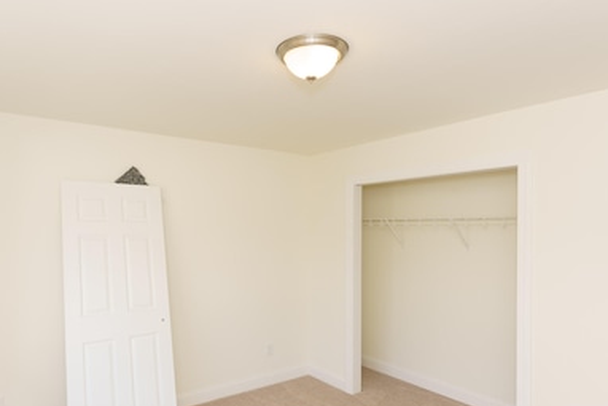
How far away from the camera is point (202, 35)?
1.83 m

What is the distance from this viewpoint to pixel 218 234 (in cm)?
398

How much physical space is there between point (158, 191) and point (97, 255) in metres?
0.70

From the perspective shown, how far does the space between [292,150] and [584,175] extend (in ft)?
8.14

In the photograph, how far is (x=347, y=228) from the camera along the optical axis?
4.18 m

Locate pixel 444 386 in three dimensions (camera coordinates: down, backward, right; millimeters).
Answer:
(1736, -4089, 1314)

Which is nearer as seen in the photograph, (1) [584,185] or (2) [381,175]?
(1) [584,185]

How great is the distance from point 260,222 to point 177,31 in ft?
8.75

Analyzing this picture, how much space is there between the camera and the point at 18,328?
9.43 ft

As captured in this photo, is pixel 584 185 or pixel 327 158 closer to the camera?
pixel 584 185

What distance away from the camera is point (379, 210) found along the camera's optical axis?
4871 millimetres

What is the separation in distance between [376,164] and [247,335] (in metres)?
2.01

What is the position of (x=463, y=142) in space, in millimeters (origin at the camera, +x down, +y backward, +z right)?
(-425, -3288, 1144)

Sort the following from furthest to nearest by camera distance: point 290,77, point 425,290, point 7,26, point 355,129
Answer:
point 425,290
point 355,129
point 290,77
point 7,26

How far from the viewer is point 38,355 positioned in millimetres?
2941

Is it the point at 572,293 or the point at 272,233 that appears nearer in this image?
the point at 572,293

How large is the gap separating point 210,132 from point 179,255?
1089 mm

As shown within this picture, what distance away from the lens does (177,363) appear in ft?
11.9

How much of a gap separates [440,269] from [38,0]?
3.76 meters

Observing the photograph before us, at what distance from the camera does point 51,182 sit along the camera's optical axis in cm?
307

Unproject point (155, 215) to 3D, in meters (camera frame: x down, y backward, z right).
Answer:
(0.11, -3.43, -1.21)

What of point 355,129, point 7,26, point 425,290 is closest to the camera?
point 7,26

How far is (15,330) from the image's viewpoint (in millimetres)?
2862
